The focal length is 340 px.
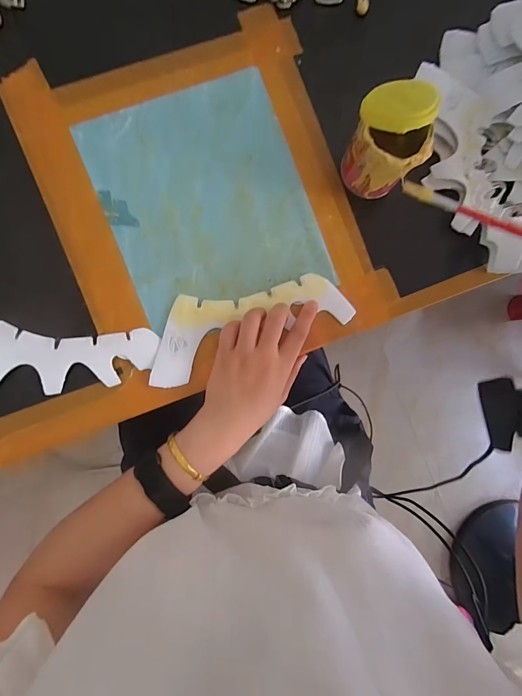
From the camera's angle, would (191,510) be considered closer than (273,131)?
Yes

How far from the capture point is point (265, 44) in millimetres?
370

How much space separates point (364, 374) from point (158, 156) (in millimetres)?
931

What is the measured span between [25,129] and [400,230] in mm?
414

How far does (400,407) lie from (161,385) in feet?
3.210

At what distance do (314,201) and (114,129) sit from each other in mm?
221

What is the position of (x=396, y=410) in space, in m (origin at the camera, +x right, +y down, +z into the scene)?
(0.449, 0.208, 1.127)

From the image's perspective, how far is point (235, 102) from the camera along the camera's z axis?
361 millimetres

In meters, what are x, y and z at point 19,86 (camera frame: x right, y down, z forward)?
(-0.244, -0.264, 0.344)

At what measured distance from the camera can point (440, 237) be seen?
15.09 inches

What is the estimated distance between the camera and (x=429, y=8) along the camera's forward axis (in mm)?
505

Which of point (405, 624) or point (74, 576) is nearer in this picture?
point (405, 624)

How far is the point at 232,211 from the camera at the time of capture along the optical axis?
36.2 cm

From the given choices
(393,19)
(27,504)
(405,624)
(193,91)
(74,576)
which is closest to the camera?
(405,624)

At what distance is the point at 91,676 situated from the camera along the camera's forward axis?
0.597 feet

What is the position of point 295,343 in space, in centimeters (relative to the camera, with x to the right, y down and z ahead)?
(3.5, -0.4, 33.8)

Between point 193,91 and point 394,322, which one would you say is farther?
point 394,322

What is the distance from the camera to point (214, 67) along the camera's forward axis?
1.198 ft

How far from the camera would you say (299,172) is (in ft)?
1.211

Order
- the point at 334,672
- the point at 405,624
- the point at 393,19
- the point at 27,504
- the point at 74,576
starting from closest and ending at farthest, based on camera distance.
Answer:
the point at 334,672
the point at 405,624
the point at 74,576
the point at 393,19
the point at 27,504

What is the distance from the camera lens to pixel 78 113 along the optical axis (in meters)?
0.351

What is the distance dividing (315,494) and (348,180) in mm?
327

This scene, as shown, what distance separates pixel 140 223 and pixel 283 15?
28.5 cm
